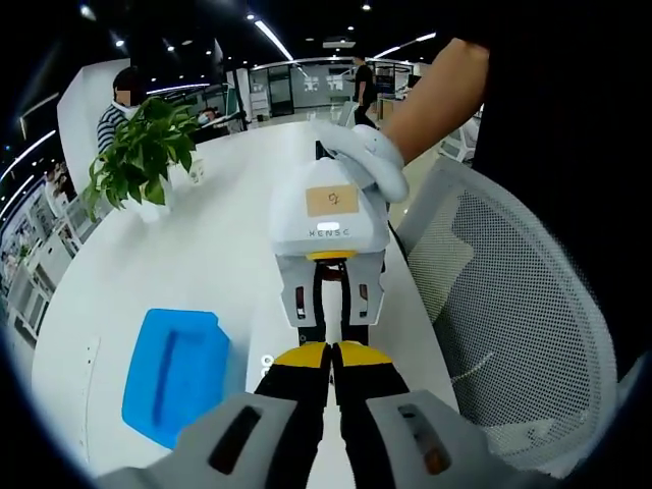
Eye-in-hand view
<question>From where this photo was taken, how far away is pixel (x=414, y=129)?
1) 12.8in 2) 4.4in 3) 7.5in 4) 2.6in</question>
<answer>3)</answer>
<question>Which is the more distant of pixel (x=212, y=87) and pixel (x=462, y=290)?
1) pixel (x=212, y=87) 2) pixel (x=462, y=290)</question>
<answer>1)</answer>
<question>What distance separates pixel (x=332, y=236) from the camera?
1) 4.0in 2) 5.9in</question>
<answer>1)</answer>
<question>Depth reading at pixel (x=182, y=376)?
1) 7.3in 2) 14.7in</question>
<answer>1)</answer>
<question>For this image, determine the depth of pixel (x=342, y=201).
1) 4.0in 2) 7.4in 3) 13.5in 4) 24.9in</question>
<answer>1)</answer>
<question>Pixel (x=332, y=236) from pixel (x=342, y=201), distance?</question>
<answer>0.7in</answer>
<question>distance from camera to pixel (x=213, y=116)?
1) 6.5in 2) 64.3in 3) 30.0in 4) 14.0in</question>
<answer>2)</answer>
